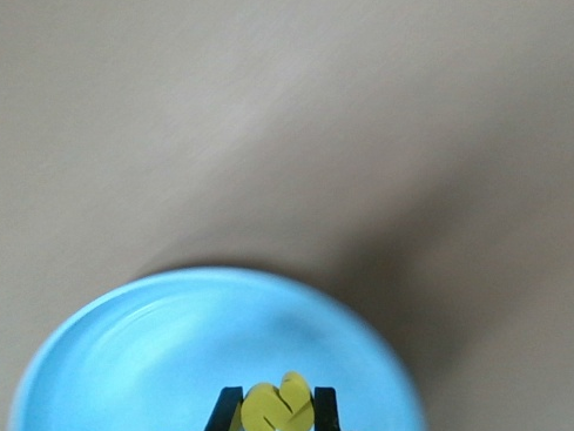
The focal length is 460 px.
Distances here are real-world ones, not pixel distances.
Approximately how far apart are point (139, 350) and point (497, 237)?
18.6 centimetres

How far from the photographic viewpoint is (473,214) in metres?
0.217

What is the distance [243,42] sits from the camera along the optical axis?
0.684 ft

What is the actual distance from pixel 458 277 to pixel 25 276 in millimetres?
216

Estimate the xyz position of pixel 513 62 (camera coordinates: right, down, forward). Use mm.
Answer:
(103, -69, 205)

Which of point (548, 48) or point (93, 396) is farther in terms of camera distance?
point (93, 396)

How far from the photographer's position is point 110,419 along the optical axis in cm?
23.5

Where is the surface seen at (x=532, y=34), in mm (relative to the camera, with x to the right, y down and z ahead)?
(110, -81, 203)

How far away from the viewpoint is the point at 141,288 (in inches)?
7.97

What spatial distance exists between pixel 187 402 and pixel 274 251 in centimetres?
9.1

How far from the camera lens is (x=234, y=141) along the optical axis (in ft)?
0.706

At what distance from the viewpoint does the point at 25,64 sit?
0.213 meters

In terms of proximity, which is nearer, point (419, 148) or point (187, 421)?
point (419, 148)

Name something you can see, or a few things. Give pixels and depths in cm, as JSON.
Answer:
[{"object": "blue plate", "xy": [115, 359], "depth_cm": 22.8}]

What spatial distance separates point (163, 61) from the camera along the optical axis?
211 mm

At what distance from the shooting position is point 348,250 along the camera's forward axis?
0.221 m

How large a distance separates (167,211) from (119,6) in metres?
0.093
